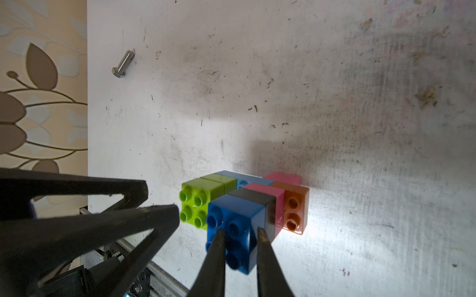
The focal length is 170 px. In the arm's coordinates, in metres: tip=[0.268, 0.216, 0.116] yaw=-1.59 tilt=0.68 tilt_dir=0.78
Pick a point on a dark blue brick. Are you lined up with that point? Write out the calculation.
Dark blue brick: at (242, 208)
Where the gripper would land if it went straight down: (242, 239)
Offset right in the picture ≈ -0.003 m
Offset up in the picture ≈ 0.015 m
Picture right, in the arm's axes = (cos(yaw), sin(yaw)) = (cos(-1.59), sin(-1.59)) = (-0.019, -1.000)
Picture up, in the arm's axes = (-sin(yaw), cos(yaw)) = (1.000, -0.019)
Move = offset right · picture right + offset up · picture up = -0.003 · (-0.019, -1.000) + 0.015 · (1.000, -0.019) = (0.015, 0.003) m
New position = tip + move = (0.268, 0.216) + (0.015, 0.003) = (0.283, 0.219) m
Length of the move = √(0.015² + 0.003²) = 0.015 m
Lined up (within 0.02 m)? 0.015 < 0.02, so yes
